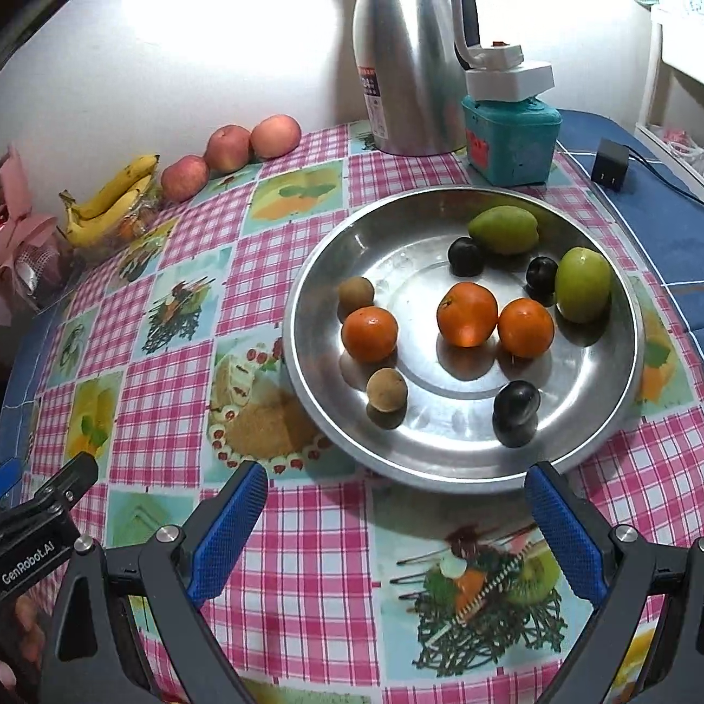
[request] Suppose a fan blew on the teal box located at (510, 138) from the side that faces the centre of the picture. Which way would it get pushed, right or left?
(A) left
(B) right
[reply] (B)
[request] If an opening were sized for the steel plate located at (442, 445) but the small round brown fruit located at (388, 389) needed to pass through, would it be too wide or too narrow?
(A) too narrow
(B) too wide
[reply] (B)
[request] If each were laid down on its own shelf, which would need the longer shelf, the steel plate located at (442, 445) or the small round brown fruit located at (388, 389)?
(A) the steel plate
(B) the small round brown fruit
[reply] (A)
